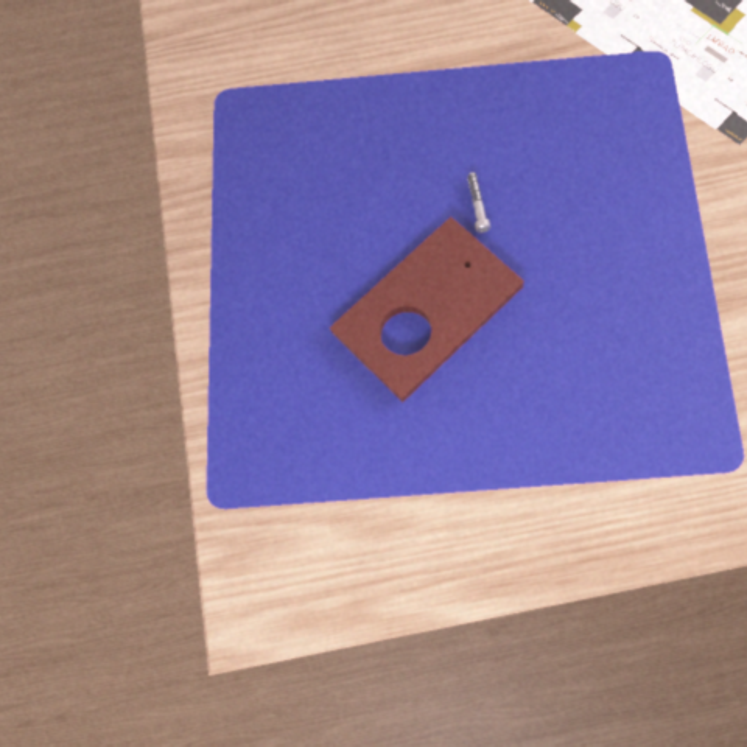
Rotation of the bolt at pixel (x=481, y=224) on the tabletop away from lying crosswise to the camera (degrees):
81
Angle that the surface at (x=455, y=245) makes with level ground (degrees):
0
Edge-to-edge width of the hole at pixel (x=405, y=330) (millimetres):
31
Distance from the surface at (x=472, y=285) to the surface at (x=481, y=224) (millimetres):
41
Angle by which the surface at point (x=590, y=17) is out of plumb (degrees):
90
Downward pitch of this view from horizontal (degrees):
71
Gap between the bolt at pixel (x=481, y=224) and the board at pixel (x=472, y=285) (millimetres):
6
